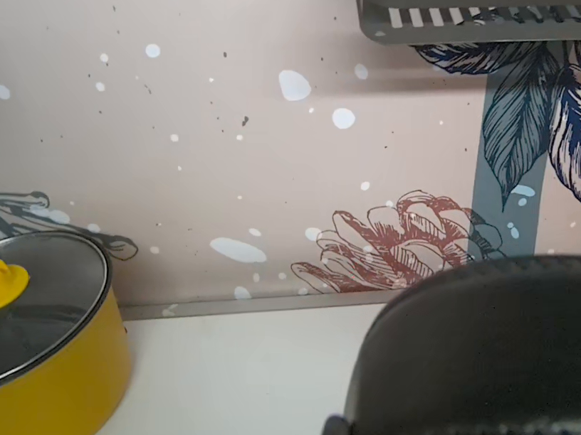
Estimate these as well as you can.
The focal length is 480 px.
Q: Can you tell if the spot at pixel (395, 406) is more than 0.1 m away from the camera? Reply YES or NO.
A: NO.
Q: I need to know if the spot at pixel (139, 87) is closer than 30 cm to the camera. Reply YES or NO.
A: NO.
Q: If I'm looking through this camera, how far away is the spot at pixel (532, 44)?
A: 44.4 cm.
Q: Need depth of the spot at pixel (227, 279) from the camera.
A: 61.4 cm.
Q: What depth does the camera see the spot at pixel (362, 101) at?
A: 48.4 cm.
